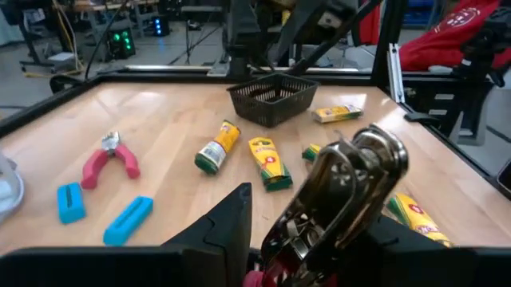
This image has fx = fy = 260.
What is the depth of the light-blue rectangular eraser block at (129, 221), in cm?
27.2
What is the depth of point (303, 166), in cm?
35.0
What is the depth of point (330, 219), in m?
0.07
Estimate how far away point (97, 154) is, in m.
0.35
